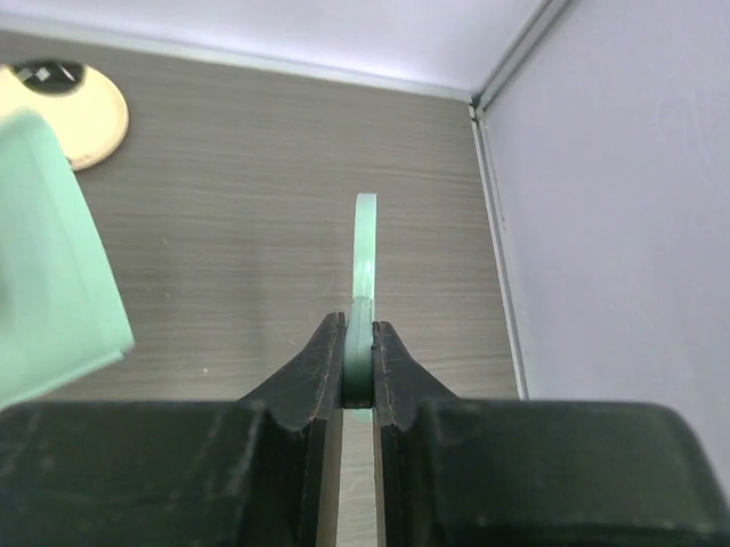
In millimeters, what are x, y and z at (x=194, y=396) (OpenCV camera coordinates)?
(-175, 125, 452)

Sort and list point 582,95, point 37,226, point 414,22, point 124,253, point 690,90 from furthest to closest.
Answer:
point 414,22 → point 582,95 → point 124,253 → point 690,90 → point 37,226

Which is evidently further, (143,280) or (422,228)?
(422,228)

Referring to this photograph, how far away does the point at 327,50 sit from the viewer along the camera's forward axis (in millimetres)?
635

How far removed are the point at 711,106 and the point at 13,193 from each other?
536mm

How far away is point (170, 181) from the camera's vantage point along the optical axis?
1.707 ft

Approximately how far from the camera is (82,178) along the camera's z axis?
0.49 metres

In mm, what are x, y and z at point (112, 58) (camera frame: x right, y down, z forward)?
(-318, -269, 553)

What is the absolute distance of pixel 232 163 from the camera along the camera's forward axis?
1.807ft

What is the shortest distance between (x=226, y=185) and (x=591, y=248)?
440mm

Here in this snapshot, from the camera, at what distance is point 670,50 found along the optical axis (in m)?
0.43

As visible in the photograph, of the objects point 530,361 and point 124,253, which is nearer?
point 124,253

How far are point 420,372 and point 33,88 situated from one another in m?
0.61

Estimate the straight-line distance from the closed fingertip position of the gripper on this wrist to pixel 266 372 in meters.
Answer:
0.36

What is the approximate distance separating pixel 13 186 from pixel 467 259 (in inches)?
19.15

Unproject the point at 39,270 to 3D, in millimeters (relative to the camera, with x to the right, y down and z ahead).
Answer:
(-184, -1, 249)

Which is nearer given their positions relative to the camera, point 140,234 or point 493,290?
point 140,234

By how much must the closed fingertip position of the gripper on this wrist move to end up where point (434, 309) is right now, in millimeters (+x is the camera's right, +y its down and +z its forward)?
(87, 28, 412)

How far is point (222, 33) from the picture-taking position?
1.950 feet

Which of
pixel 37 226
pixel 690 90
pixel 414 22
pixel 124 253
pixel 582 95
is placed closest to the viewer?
pixel 37 226

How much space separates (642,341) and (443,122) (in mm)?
406

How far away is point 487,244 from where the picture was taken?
61.9 centimetres

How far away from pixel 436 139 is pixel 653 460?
2.183ft

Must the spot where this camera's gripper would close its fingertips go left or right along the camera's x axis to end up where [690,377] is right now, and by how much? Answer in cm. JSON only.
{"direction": "right", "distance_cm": 29.8}

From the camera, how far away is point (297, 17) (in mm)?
584

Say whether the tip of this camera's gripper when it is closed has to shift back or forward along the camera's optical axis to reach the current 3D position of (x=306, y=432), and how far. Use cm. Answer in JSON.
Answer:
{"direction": "back", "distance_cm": 9.5}

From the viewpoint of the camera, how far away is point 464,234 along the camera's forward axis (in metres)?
0.61
